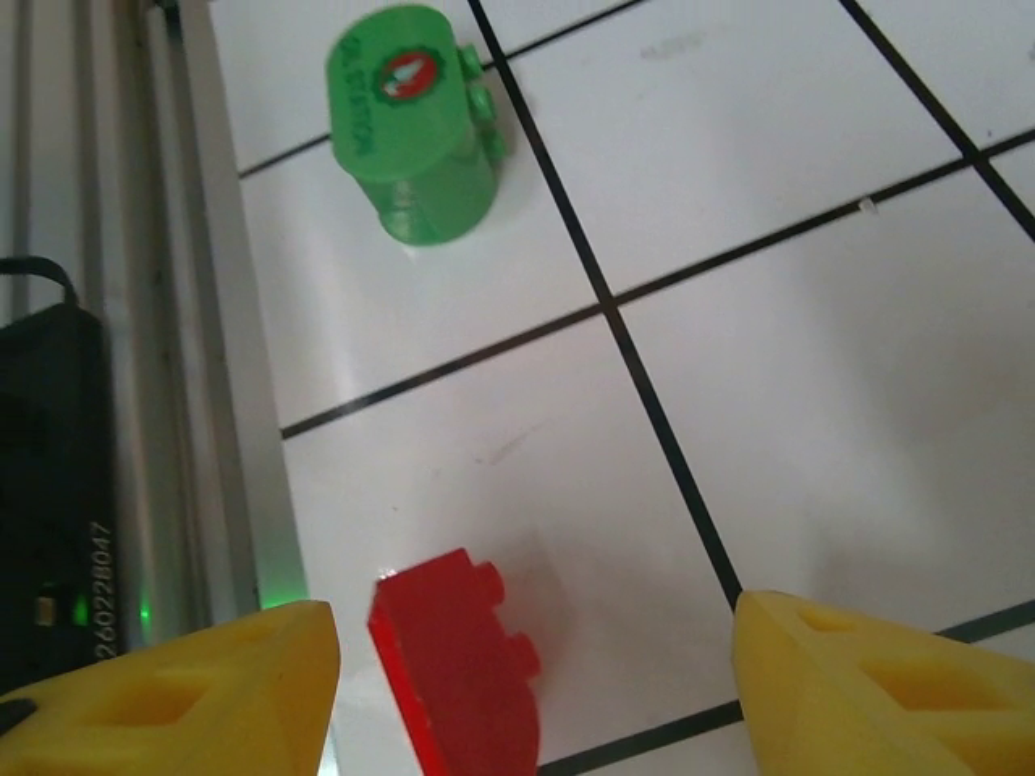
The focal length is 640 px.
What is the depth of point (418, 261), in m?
0.19
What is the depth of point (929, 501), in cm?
13.7
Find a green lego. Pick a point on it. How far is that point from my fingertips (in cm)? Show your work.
Where the fingertips would meet: at (531, 630), depth ≈ 9.3 cm
Green lego: at (414, 136), depth ≈ 16.4 cm
Forward = object depth - fingertip depth = 16.4 - 9.3 = 7.1 cm
Right of the fingertips ≈ -2.8 cm
Down from the fingertips ≈ -10.1 cm
Straight-line distance = √(forward² + right² + down²) = √(7.1² + (-2.8)² + (-10.1)²) = 12.7 cm
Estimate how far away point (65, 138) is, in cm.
23.7
